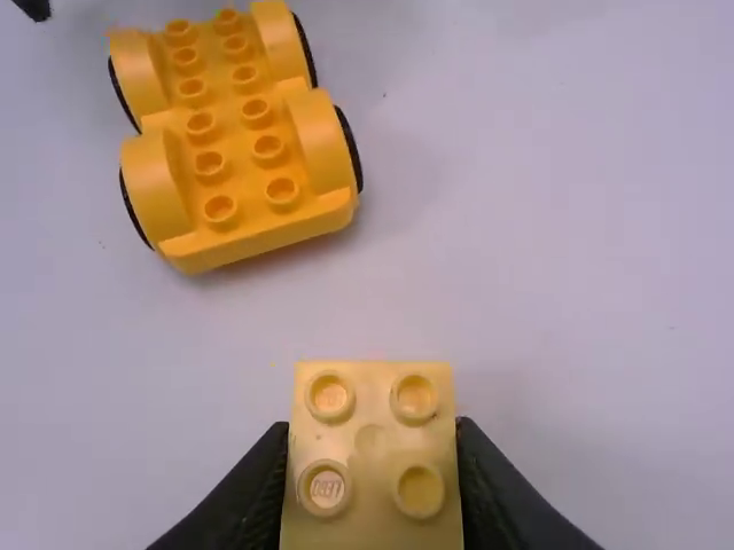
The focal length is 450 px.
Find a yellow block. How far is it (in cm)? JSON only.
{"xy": [373, 474], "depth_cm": 8.2}
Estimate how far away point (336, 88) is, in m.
0.168
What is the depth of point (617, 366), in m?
0.114
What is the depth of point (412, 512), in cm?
7.8
